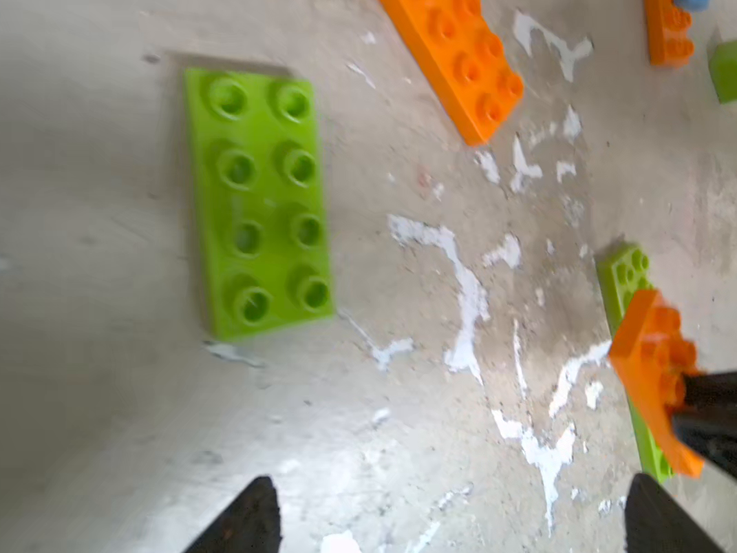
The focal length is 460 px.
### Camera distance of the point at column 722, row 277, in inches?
About 12 in from the camera.

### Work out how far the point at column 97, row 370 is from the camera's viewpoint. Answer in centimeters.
Close to 12 cm.

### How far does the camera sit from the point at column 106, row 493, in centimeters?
Estimated at 12 cm.

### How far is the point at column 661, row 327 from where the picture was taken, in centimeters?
I'd estimate 15 cm.

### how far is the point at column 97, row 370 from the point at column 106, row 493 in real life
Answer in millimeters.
That's roughly 27 mm.

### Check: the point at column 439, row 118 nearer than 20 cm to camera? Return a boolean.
True

